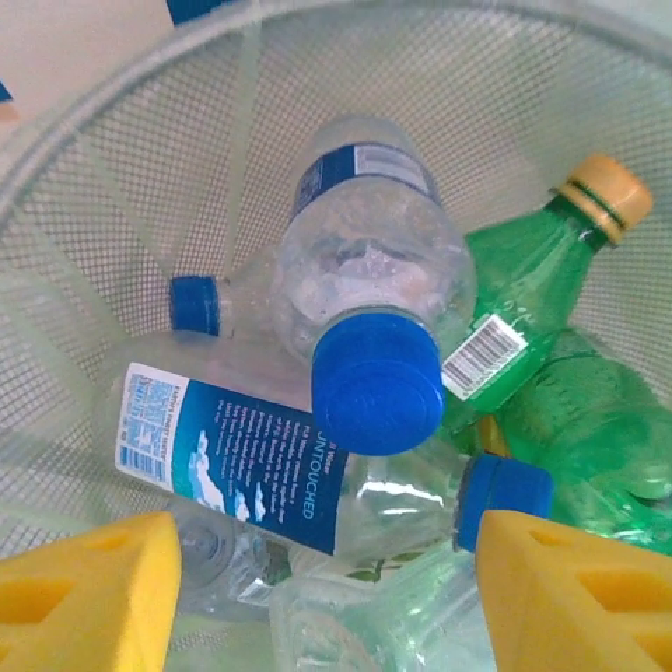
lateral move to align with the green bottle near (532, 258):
right: 2.9 inches
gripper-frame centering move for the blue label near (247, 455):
left: 0.9 inches, down: 1.4 inches
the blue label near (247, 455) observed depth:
6.7 inches
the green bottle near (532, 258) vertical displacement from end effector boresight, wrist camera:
up: 0.5 inches
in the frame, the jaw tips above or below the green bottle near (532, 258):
below
